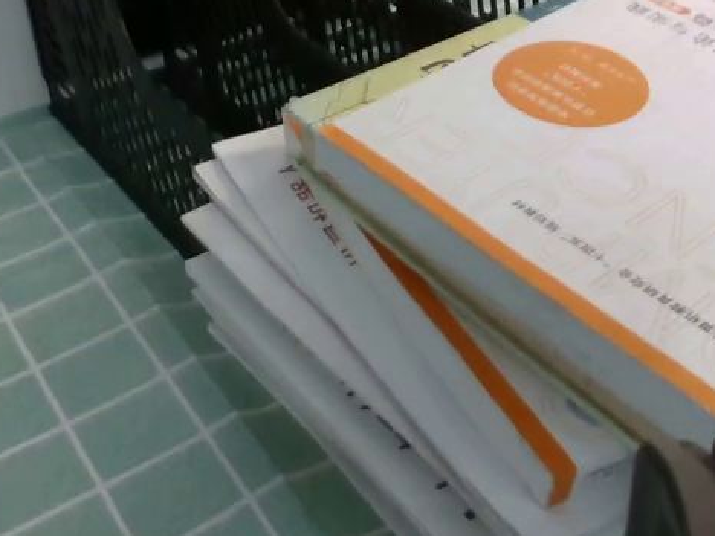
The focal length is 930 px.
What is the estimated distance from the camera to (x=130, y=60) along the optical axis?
1.524 ft

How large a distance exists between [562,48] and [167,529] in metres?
0.243

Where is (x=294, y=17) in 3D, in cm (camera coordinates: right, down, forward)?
(-4.4, -17.3, 64.5)

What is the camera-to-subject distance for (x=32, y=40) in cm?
59.5

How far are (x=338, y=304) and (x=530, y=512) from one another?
9.9cm

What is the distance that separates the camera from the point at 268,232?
1.147 feet

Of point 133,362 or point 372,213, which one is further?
point 133,362

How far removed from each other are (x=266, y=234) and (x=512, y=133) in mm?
101

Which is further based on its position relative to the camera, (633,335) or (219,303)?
(219,303)

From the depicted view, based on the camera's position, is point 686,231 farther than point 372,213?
No

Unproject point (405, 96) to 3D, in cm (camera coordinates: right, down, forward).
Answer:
(1.7, -5.9, 32.1)

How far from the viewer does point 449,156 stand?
29.6cm

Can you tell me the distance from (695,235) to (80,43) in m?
0.376

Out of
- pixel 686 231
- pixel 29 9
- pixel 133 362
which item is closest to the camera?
pixel 686 231

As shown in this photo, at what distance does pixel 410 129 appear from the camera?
30.6cm

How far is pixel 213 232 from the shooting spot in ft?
1.190

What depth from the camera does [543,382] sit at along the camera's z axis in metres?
0.277

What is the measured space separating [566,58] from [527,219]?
0.293 feet

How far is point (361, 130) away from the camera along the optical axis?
0.307 m

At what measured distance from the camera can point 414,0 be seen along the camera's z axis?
0.539 meters

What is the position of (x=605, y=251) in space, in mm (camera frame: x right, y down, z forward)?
(70, -5, 265)

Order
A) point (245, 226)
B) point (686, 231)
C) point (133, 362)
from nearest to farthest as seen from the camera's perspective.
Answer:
1. point (686, 231)
2. point (245, 226)
3. point (133, 362)

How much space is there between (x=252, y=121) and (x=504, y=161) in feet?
0.985
